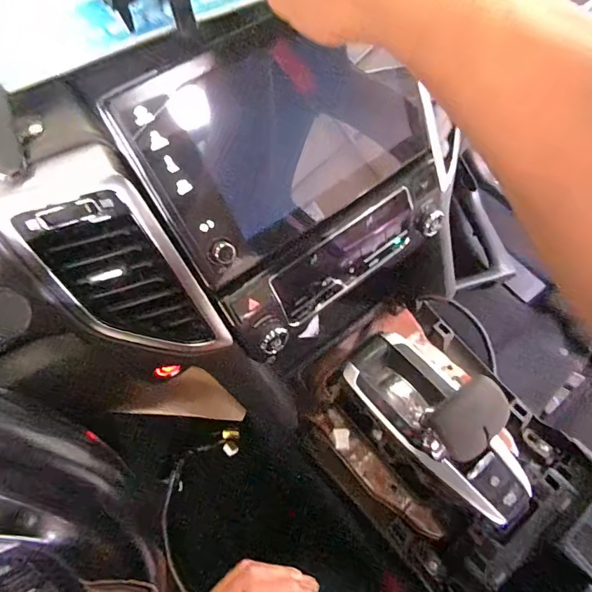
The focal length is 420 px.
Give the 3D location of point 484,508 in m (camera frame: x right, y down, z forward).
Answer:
(0.181, 0.204, 0.393)

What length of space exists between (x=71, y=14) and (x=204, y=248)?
0.177m

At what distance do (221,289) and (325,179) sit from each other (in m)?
0.119

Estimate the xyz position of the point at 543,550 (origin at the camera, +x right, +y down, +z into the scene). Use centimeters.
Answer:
(23.8, 24.5, 38.9)

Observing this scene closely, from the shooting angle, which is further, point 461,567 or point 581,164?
point 461,567

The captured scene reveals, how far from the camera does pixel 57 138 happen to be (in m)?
0.276

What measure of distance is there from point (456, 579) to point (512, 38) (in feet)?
1.533

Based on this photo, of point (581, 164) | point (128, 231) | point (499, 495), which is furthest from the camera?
point (499, 495)

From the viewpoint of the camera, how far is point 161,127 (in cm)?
26.7

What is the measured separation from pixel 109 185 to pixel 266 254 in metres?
0.116

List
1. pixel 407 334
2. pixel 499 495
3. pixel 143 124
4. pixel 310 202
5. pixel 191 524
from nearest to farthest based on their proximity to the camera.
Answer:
1. pixel 143 124
2. pixel 310 202
3. pixel 499 495
4. pixel 407 334
5. pixel 191 524

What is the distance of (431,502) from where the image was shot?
0.462 meters

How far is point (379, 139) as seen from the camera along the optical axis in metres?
0.347

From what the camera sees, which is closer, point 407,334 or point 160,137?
point 160,137

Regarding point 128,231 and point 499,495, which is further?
point 499,495

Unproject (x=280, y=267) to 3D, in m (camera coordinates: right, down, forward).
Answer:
(-0.012, -0.023, 0.340)

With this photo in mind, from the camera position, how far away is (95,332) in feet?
1.089

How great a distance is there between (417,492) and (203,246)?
1.217ft

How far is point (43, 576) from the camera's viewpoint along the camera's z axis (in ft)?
0.690

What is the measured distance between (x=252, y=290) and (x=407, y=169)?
0.174 metres

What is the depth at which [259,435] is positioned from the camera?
2.698 feet

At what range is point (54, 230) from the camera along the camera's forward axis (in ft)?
0.932

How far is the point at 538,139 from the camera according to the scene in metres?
0.160
